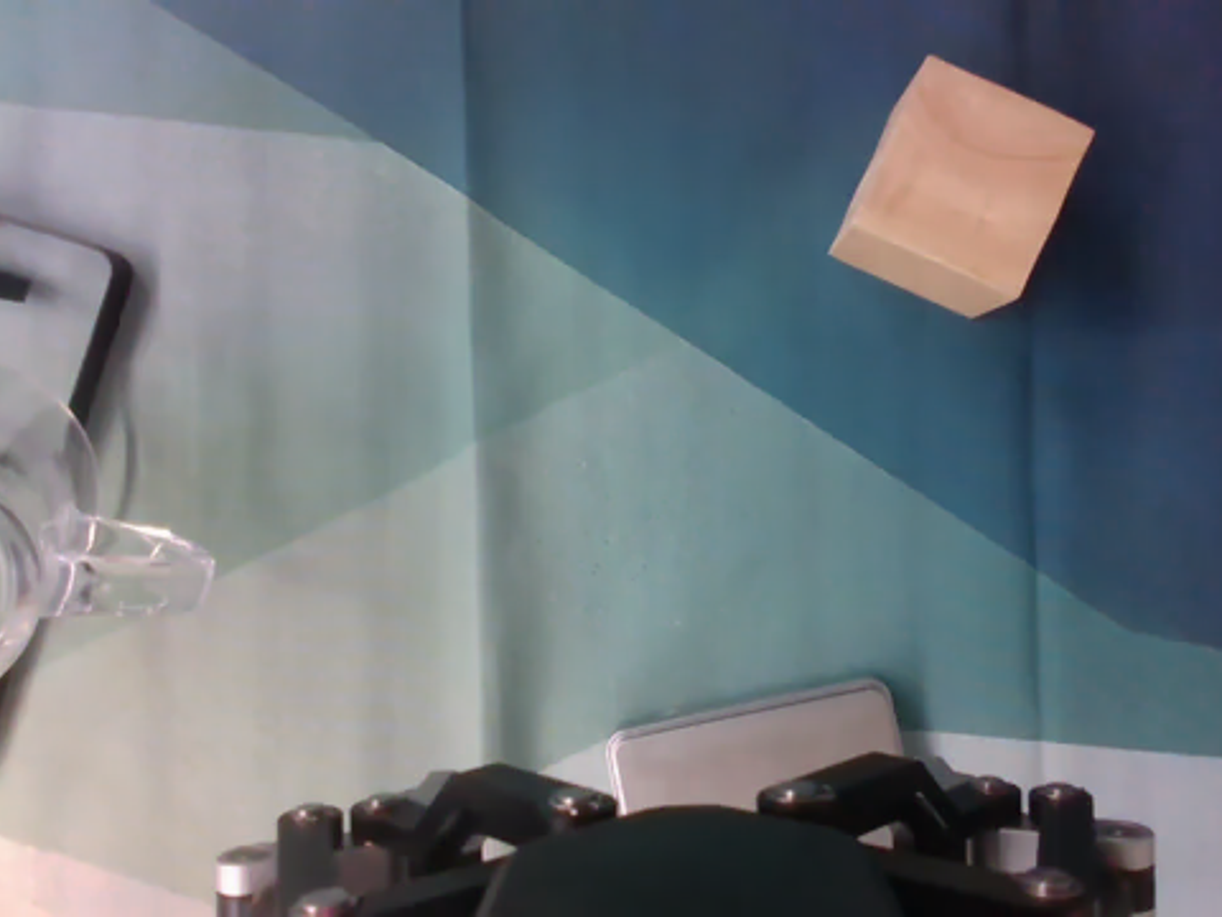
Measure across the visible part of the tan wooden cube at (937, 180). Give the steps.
Physical size ≈ 6.0 cm
Edges: (876, 153), (1048, 231)
Size in the image = √((1048 − 876)² + (231 − 153)²) = 189 px
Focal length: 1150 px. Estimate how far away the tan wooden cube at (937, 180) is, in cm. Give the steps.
Distance = focal length × physical size / size in the image = 1150 × 6.0 / 189 = 36.5 cm
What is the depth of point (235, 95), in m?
0.421
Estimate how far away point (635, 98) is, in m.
0.424
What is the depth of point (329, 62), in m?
0.421
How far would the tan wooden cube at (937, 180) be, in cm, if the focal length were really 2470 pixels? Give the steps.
Distance = focal length × physical size / size in the image = 2470 × 6.0 / 189 = 78.4 cm
